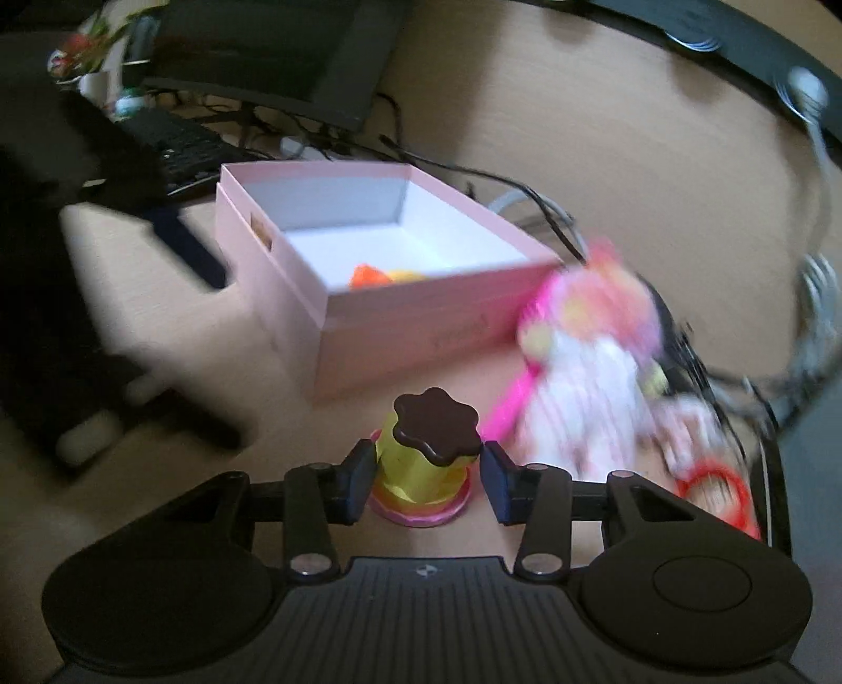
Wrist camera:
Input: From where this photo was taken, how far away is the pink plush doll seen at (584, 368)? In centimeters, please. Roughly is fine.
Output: Around 20 centimeters
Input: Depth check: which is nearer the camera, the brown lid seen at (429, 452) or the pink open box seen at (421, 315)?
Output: The brown lid
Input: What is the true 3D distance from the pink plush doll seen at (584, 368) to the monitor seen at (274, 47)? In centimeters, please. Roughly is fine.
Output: Around 51 centimeters
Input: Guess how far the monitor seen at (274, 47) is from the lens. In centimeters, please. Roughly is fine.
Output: Around 35 centimeters
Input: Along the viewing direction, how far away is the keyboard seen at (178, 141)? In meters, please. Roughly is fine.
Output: Around 0.36 meters
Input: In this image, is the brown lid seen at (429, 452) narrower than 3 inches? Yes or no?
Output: Yes
